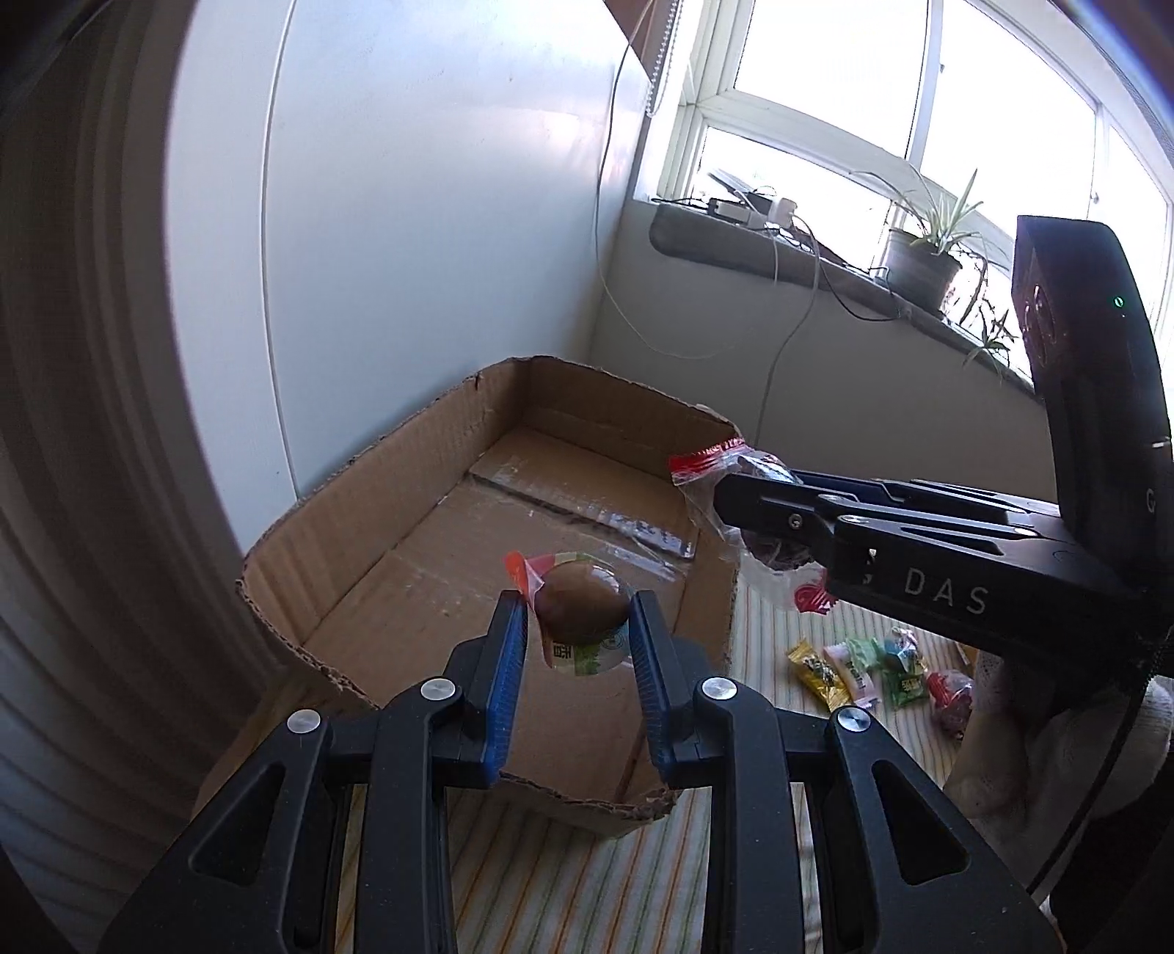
**Which way should the wrist camera pan, left or right, to bring the potted plant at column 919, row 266 to the middle of the image?**
right

**Moving sideways, through which edge could the potted plant leave the frame only after the longer trip: left or right?**
left

